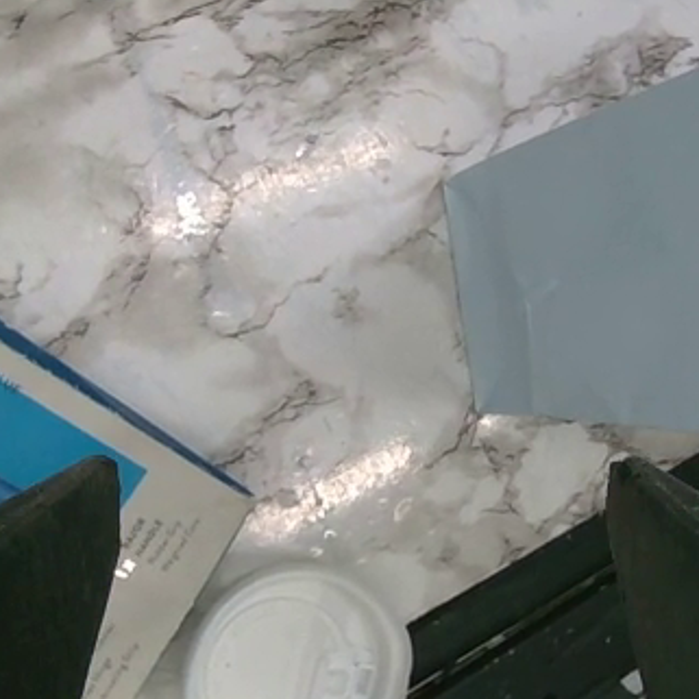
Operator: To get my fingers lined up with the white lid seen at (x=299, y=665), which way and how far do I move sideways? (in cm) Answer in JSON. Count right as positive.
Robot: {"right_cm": -3.4}
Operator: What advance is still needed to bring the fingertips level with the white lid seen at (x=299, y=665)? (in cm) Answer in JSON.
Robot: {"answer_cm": 4.8}
